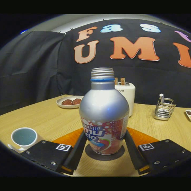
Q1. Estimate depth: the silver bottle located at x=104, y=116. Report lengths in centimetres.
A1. 9.1 centimetres

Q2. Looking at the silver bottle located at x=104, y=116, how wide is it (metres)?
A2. 0.062 metres

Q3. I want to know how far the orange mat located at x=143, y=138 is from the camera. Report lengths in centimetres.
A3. 10.0 centimetres

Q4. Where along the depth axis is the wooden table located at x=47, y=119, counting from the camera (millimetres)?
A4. 332 millimetres

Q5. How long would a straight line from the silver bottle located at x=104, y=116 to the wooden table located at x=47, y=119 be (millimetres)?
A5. 362 millimetres

